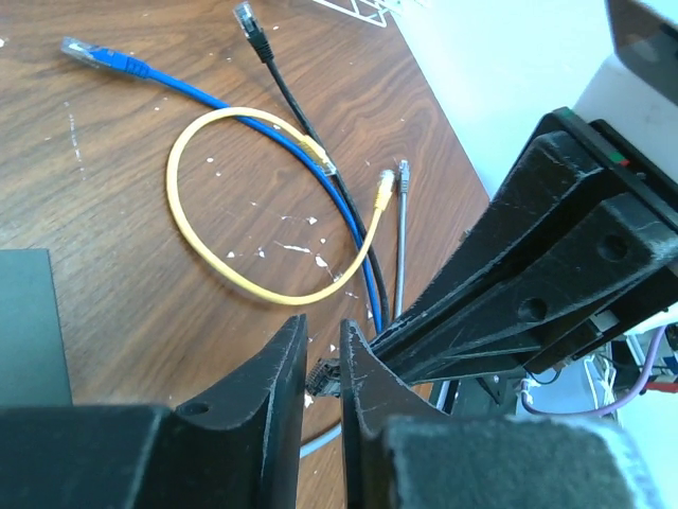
The depth of the plug at (325, 373) is one hundred fifty-two millimetres.
The nearer to the camera, of the spot at pixel (590, 314) and the spot at pixel (86, 155), is the spot at pixel (590, 314).
The camera is separated from the spot at pixel (416, 91) by five hundred ninety millimetres.
Seen from the camera, the spot at pixel (432, 22) lies at a depth of six hundred twenty-six millimetres.
The Euclidean distance from the plug at (325, 373) to the spot at pixel (590, 314) measures ninety-seven millimetres.
